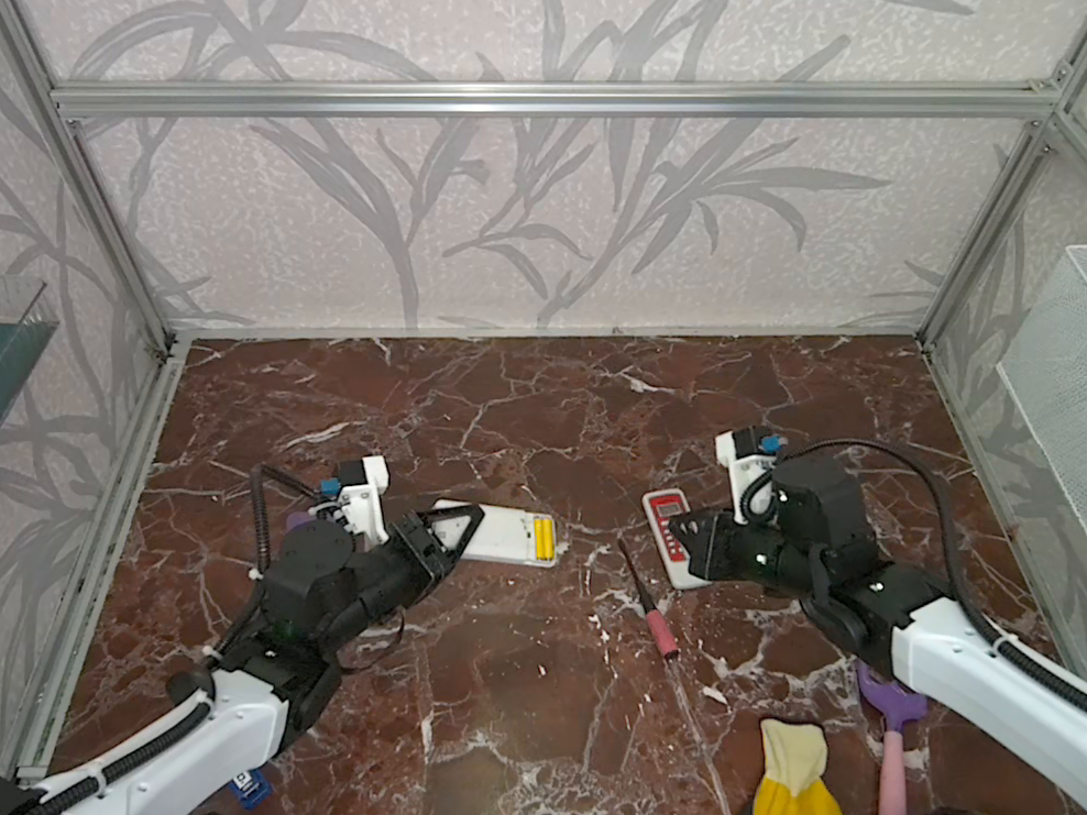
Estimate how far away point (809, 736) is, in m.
0.848
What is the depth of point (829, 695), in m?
0.896
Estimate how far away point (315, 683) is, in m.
0.648
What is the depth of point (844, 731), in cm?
87.3
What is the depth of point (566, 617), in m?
0.957
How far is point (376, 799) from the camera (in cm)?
82.7
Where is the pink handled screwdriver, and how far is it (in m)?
(658, 621), 0.935 m
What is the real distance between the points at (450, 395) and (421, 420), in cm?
6.0
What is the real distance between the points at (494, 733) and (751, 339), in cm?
71.4
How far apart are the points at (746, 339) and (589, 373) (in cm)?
26.0
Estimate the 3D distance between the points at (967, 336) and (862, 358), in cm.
15.8
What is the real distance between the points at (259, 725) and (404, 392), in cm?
64.9
